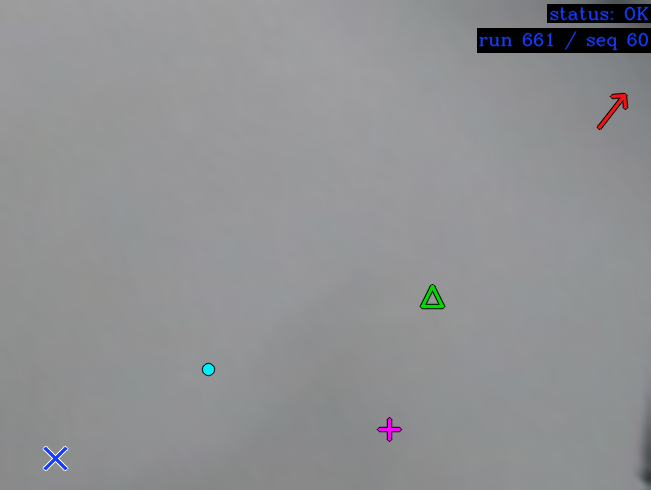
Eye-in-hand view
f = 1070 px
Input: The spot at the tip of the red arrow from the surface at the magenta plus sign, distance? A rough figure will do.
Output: 4 inches
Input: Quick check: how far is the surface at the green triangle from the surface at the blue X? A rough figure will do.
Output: 3 inches
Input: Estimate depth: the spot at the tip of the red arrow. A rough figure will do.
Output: 9 inches
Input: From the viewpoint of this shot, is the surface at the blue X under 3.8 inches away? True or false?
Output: false
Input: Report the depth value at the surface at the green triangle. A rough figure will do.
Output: 7 inches
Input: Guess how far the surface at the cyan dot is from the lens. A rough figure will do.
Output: 6 inches
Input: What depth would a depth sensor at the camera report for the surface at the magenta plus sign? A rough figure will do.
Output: 6 inches
